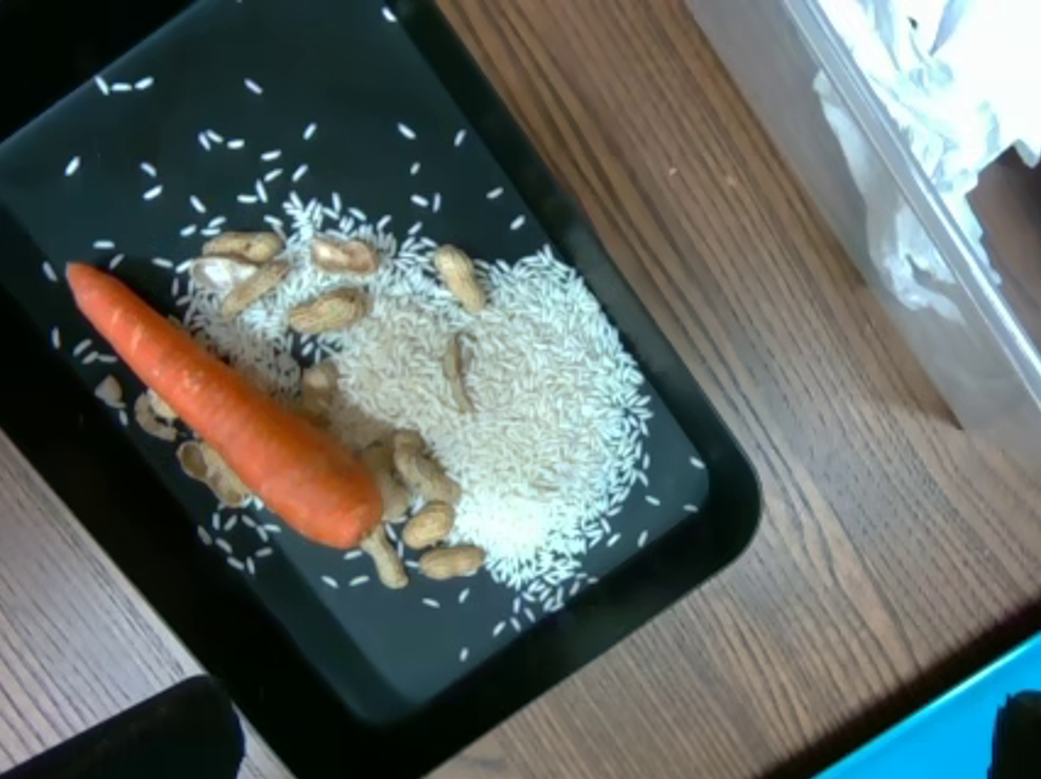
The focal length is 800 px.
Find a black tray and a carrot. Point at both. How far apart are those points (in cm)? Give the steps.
Black tray: pixel (362, 728), depth ~ 30.6 cm
Carrot: pixel (287, 460), depth ~ 26.2 cm
Gap across the image ~ 10.6 cm
Depth gap = 30.6 - 26.2 = 4.4 cm
Total distance = sqrt(gap across the image**2 + depth gap**2) = sqrt(10.6**2 + 4.4**2) = 11.5 cm
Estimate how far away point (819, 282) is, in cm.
29.9
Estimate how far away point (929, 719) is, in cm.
32.1
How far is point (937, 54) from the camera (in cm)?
25.6
